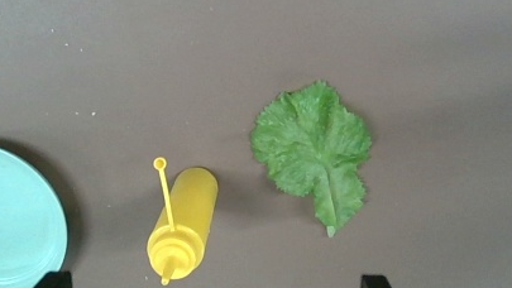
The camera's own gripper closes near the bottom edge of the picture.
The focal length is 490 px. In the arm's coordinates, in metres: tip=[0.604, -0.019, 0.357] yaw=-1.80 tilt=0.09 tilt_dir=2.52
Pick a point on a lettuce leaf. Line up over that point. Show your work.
Lettuce leaf: pixel (310, 143)
Spot straight below the gripper: (251, 97)
Error right in the picture: about 0.062 m
Error up in the picture: about -0.048 m
Picture right, in the arm's axes = (cos(yaw), sin(yaw)) = (cos(-1.80), sin(-1.80)) = (-0.227, -0.974)
Picture up, in the arm's axes = (-sin(yaw), cos(yaw)) = (0.974, -0.227)
Move = error right * picture right + error up * picture up = 0.062 * (-0.227, -0.974) + (-0.048) * (0.974, -0.227) = (-0.061, -0.049) m
New position = tip + move = (0.604, -0.019) + (-0.061, -0.049) = (0.543, -0.068) m
Length of the move = sqrt((-0.061)^2 + (-0.049)^2) = 0.078 m
Already lined up (within 0.02 m)? 0.078 >= 0.02, so no
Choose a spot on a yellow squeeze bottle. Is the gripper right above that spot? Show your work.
Yellow squeeze bottle: pixel (176, 245)
Spot straight below the gripper: (251, 97)
Error right in the picture: about -0.057 m
Error up in the picture: about -0.093 m
Picture right, in the arm's axes = (cos(yaw), sin(yaw)) = (cos(-1.80), sin(-1.80)) = (-0.227, -0.974)
Picture up, in the arm's axes = (-sin(yaw), cos(yaw)) = (0.974, -0.227)
Move = error right * picture right + error up * picture up = -0.057 * (-0.227, -0.974) + (-0.093) * (0.974, -0.227) = (-0.078, 0.077) m
New position = tip + move = (0.604, -0.019) + (-0.078, 0.077) = (0.526, 0.058) m
Length of the move = sqrt((-0.078)^2 + 0.077^2) = 0.110 m
Lined up (within 0.02 m)? 0.110 >= 0.02, so no
